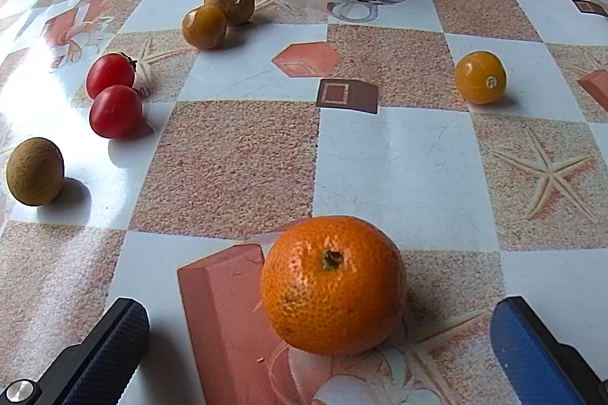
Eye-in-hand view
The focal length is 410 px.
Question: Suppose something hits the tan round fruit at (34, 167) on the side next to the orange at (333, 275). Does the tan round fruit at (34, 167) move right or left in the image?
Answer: left

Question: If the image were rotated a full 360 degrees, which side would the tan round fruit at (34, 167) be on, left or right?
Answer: left

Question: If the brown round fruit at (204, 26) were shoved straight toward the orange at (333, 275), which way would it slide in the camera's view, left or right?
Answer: right

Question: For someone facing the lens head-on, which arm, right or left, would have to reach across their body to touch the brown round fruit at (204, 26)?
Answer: left

